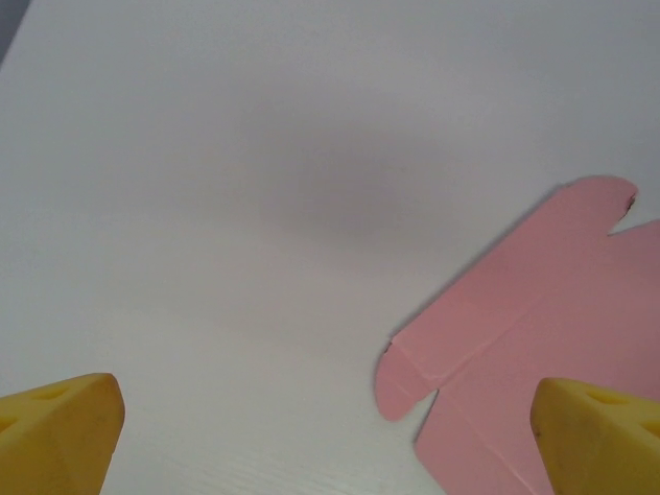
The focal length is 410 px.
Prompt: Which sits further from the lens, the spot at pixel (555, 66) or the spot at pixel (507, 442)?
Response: spot at pixel (555, 66)

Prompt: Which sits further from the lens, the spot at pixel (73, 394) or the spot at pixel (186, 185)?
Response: spot at pixel (186, 185)

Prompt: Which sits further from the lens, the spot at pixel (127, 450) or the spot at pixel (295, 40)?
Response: spot at pixel (295, 40)

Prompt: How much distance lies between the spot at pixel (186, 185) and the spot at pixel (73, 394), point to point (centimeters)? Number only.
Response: 21.3

